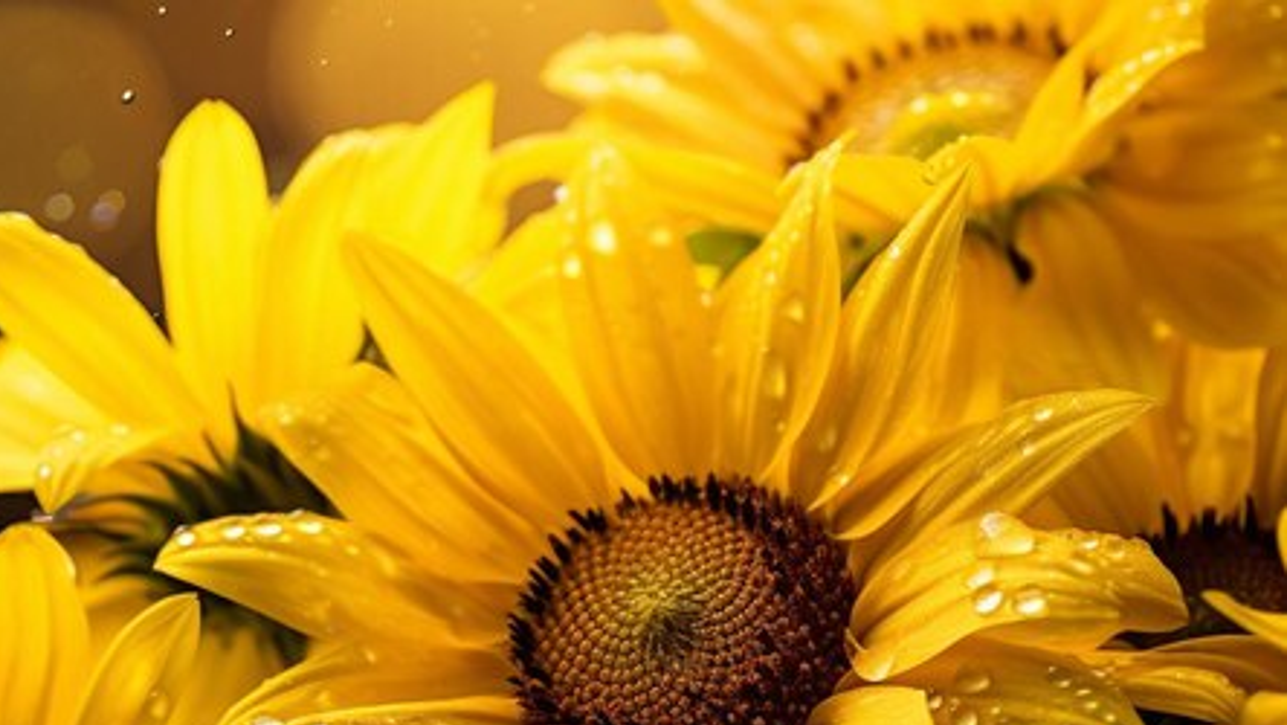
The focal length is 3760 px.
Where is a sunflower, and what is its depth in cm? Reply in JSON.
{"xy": [708, 630], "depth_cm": 44.6}
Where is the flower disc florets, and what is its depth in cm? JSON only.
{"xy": [682, 636], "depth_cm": 44.7}
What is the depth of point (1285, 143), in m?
0.47
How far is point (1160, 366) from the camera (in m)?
0.47
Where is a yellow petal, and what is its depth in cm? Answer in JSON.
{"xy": [21, 691], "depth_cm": 45.7}
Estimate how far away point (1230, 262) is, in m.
0.47
